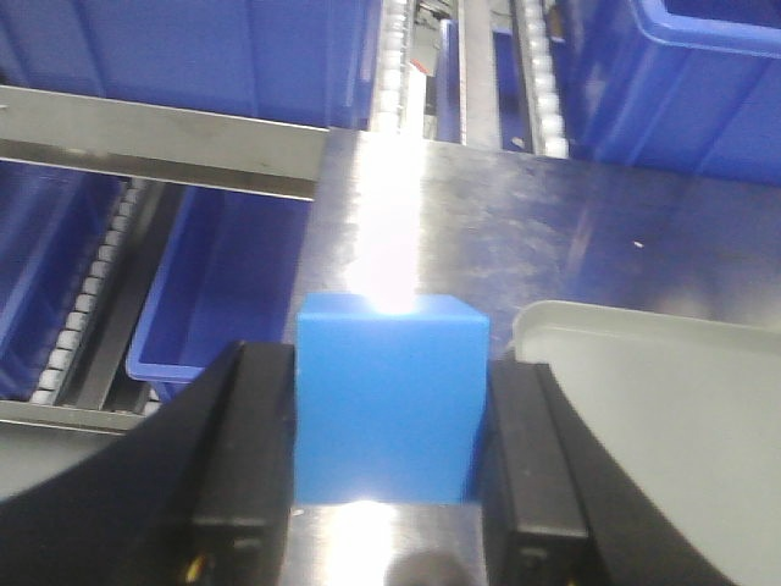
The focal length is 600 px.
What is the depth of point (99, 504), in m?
0.068
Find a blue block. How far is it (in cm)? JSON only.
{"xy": [392, 383], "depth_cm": 10.5}
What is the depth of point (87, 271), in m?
1.069
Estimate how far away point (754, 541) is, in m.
0.312
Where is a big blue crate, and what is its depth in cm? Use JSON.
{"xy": [671, 82], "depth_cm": 48.3}
